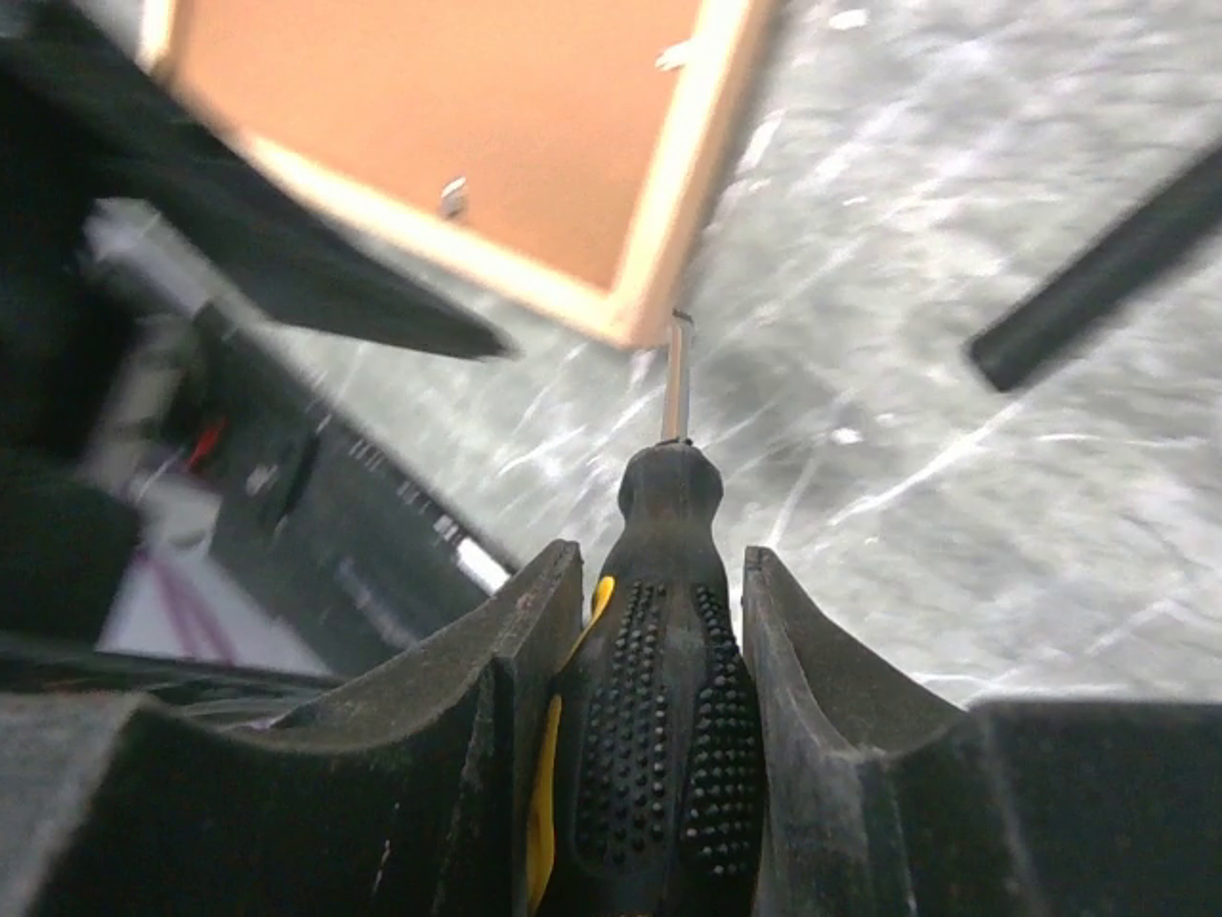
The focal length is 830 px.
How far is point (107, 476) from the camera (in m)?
0.20
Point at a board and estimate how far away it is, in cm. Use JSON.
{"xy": [442, 98], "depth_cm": 35.5}
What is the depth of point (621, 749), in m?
0.10
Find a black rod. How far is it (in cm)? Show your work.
Position in the image: (1188, 209)
Opposite edges: (1165, 185), (1206, 236)
Size in pixels = sqrt((1206 - 1165)^2 + (236 - 185)^2) = 65 px
True size: about 1.8 cm
Depth = focal length * true size / size in pixels = 830 * 1.8 / 65 = 23.0 cm
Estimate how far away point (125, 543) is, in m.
0.20
